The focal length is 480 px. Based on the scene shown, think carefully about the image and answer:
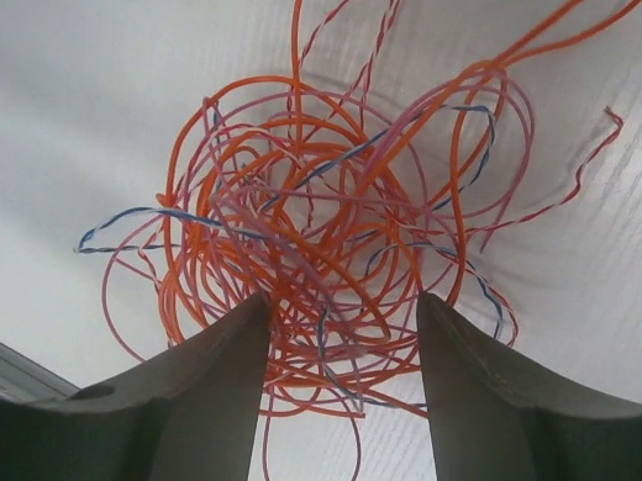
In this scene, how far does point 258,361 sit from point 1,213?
210mm

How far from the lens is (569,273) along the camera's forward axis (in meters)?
0.17

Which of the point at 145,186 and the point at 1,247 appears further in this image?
the point at 1,247

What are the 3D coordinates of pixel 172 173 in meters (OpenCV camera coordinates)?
(-0.061, -0.028, 0.204)

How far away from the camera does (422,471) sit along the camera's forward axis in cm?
21.2

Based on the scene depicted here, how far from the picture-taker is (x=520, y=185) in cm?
16.6

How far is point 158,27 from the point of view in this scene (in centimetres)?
20.1

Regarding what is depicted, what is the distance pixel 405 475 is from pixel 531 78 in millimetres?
175

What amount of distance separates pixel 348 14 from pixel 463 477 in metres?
0.15

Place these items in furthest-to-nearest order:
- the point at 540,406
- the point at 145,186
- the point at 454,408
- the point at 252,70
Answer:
the point at 145,186 → the point at 252,70 → the point at 454,408 → the point at 540,406

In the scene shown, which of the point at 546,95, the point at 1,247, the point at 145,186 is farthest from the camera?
the point at 1,247

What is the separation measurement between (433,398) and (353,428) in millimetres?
106

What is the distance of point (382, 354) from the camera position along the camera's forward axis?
7.12 inches

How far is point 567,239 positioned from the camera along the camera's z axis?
16.5 cm

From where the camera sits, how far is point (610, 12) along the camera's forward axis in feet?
0.47

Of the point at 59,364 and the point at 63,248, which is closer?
the point at 63,248

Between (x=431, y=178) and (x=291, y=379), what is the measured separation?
91 millimetres

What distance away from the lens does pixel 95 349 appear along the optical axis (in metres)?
0.27

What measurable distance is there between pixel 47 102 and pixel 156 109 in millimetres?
61

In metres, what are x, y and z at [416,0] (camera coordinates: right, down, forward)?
(0.033, -0.082, 0.163)

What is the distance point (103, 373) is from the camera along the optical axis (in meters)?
0.27

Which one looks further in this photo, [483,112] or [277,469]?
[277,469]

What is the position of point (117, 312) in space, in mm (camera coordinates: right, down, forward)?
(-104, 37, 253)
